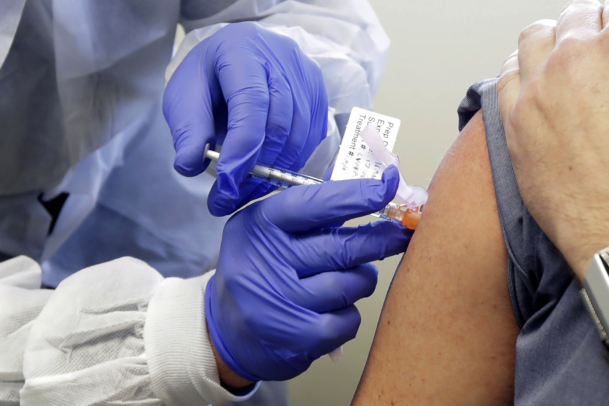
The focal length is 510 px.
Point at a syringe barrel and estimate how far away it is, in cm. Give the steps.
Location: (282, 176)
Edge pixels: (250, 171), (322, 182)
Span in the image = √((322 - 250)² + (182 - 171)²) = 73 px
Actual span ≈ 4.2 cm
Depth = focal length · actual span / span in the image = 510 · 4.2 / 73 = 29.3 cm
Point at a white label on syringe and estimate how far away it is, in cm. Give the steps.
Location: (358, 149)
Edge pixels: (345, 179), (380, 114)
Span in the image = √((380 - 345)² + (179 - 114)²) = 74 px
Actual span ≈ 3.9 cm
Depth = focal length · actual span / span in the image = 510 · 3.9 / 74 = 26.9 cm
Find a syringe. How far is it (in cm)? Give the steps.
Location: (301, 179)
Edge pixels: (204, 153), (418, 219)
Span in the image = √((418 - 204)² + (219 - 153)²) = 224 px
Actual span ≈ 12.8 cm
Depth = focal length · actual span / span in the image = 510 · 12.8 / 224 = 29.1 cm
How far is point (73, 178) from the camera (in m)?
0.386
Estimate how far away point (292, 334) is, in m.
0.273
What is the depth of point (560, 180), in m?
0.192
